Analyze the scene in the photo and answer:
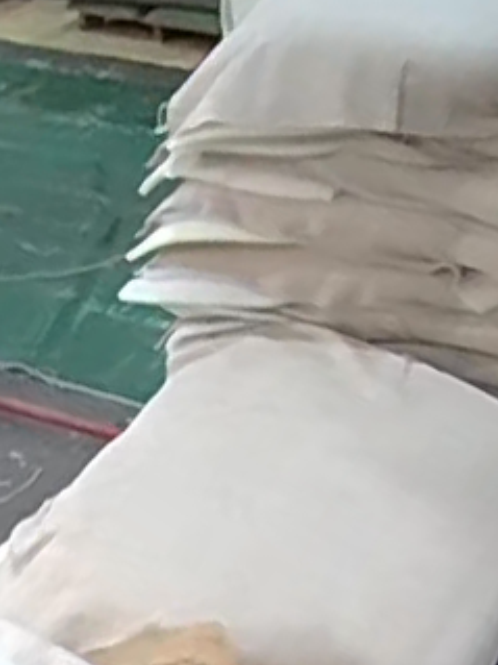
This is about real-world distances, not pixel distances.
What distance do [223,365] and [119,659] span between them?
63.2 centimetres

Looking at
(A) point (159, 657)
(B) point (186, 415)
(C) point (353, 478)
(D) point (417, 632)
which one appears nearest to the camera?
(A) point (159, 657)

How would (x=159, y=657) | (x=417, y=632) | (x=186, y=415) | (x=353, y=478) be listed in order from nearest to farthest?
(x=159, y=657)
(x=417, y=632)
(x=353, y=478)
(x=186, y=415)

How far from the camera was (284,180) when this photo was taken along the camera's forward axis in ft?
4.82

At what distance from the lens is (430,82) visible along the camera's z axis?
1310 mm

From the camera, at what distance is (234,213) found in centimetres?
150.9

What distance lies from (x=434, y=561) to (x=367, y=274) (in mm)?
429

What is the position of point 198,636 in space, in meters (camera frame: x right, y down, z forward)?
(-0.038, 0.231, 0.897)

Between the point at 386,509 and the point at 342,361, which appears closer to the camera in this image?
the point at 386,509

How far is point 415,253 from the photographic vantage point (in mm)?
1427

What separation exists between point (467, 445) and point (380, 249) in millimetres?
296

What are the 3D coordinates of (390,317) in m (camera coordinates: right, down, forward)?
(0.177, -0.018, 1.484)

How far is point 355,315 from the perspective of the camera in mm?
1498

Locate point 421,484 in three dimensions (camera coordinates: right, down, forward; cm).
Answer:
(18.0, 15.8, 123.4)

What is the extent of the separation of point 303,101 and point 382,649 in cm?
62.1

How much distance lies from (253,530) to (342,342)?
0.34 meters

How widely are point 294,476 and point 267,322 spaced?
13.10 inches

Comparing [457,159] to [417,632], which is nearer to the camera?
[417,632]

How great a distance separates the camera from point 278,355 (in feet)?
4.80

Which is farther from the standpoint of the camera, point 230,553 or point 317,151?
point 317,151

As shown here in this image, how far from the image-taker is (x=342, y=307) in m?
1.50

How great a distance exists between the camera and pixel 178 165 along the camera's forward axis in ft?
4.98

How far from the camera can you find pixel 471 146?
133.4cm
